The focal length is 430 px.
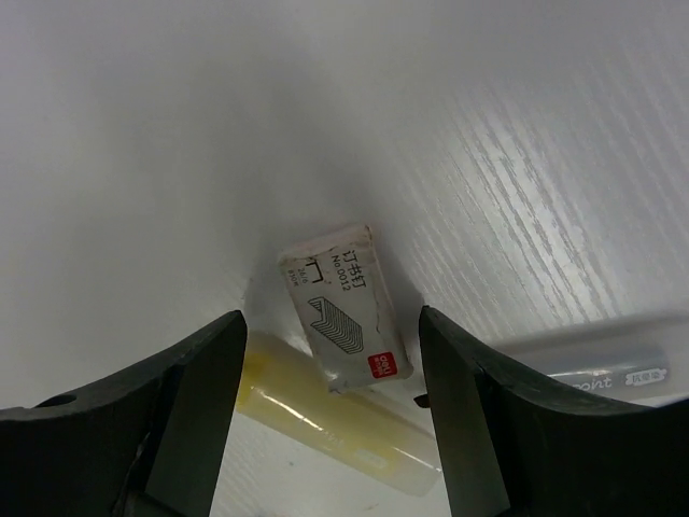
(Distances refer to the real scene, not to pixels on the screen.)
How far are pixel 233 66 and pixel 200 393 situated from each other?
0.321ft

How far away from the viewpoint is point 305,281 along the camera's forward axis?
13.6 cm

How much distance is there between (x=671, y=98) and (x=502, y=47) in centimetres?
5.4

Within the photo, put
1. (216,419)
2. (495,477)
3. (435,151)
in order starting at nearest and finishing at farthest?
(495,477) < (216,419) < (435,151)

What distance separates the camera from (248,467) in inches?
6.93

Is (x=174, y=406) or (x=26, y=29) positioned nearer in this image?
(x=174, y=406)

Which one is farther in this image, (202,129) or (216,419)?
(202,129)

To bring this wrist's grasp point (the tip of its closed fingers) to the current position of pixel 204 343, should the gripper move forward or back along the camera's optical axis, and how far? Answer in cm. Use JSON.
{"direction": "back", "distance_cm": 4.2}

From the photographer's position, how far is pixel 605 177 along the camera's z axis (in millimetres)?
135

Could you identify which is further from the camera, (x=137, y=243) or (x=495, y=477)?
(x=137, y=243)

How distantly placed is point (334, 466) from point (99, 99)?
16.1 centimetres

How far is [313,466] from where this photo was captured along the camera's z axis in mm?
174

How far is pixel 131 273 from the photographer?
0.15 metres

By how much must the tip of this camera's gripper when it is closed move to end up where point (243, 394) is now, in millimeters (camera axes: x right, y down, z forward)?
(-32, 29, 5)

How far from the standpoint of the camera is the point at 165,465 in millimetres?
83

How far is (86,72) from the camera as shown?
0.14m

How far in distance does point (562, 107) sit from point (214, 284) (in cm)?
12.9

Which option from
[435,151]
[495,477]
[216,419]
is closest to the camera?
[495,477]

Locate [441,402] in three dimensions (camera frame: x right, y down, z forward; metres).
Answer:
(0.025, 0.037, 0.112)

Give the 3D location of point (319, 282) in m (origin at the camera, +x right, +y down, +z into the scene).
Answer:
(-0.009, 0.007, 0.136)

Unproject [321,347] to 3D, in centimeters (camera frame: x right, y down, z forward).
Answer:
(-0.8, 2.8, 14.1)

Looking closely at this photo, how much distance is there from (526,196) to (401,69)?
0.187 feet

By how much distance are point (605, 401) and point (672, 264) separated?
100 millimetres

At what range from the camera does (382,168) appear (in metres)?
0.14

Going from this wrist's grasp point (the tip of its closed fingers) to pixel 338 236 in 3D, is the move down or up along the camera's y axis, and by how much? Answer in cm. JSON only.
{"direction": "up", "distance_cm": 2.7}

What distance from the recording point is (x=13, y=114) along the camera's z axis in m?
0.14

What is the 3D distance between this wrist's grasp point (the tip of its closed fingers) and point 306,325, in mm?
13
